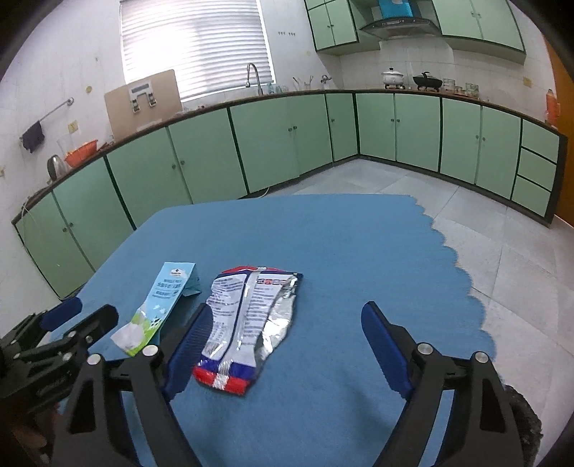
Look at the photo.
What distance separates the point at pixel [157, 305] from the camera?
188 mm
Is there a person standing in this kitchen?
No, nobody is visible.
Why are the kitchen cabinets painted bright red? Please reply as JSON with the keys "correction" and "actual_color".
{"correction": "The cabinets are not bright red.", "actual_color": "pale green"}
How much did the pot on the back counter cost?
The photo can't tell us what the pot cost.
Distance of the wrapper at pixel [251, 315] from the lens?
180 mm
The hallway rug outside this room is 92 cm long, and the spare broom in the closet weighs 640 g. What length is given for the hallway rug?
The hallway rug is given as 92 cm long.
